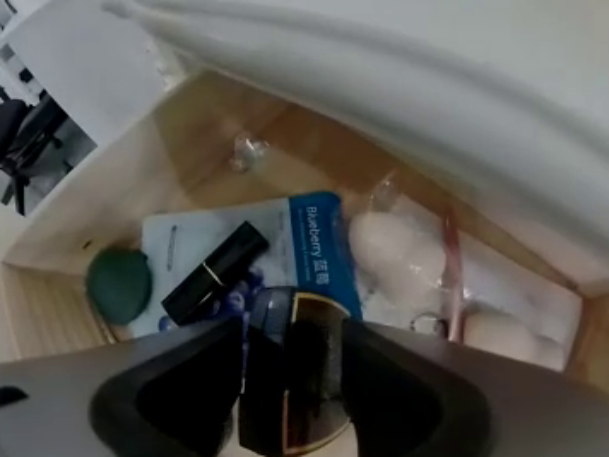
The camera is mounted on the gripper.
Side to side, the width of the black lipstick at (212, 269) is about 24 millimeters.
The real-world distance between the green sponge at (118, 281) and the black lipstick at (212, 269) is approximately 73 millimeters.
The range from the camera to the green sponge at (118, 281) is 152 millimeters.
